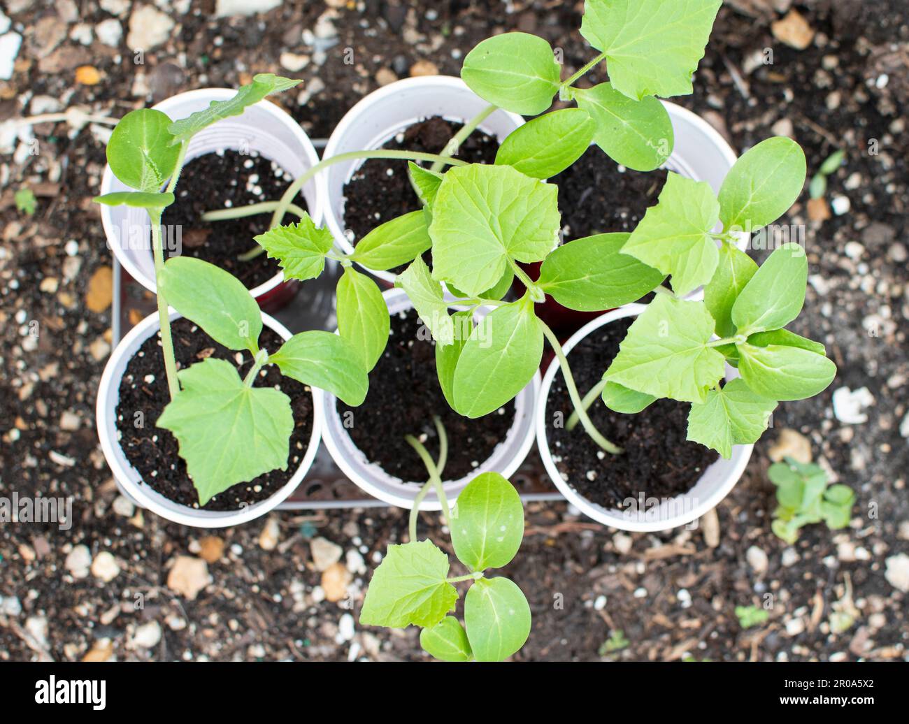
Q: What is the distance between the camera and the spot at pixel x=235, y=43? (in cm)
A: 53 cm.
Q: Depth to the white plastic pot at x=650, y=509, please. (in cm)
A: 46 cm.
Q: Tell me the distance from the camera to the green leaf at x=226, y=426. (in cm)
A: 35 cm.
